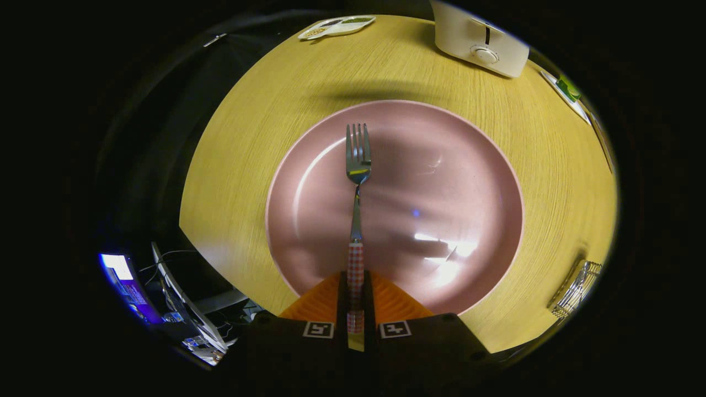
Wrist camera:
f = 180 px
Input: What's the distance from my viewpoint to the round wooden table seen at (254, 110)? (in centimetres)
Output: Maybe 20.2 centimeters.
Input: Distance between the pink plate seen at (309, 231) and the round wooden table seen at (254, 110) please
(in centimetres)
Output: My estimate is 22.5 centimeters.
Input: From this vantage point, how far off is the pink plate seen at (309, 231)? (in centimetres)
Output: I'd say 15.7 centimeters.
